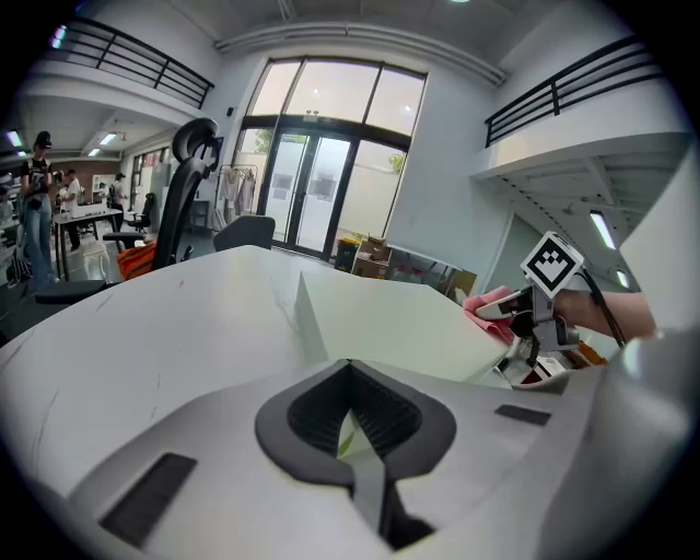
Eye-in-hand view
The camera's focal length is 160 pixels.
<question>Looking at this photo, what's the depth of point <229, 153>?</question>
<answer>248.9 centimeters</answer>
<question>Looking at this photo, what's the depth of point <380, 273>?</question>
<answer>228.5 centimeters</answer>
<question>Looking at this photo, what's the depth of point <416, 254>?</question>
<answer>234.3 centimeters</answer>
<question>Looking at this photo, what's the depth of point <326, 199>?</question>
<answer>294.6 centimeters</answer>
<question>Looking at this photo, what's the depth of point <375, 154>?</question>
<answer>259.2 centimeters</answer>
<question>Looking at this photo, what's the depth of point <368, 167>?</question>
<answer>269.0 centimeters</answer>
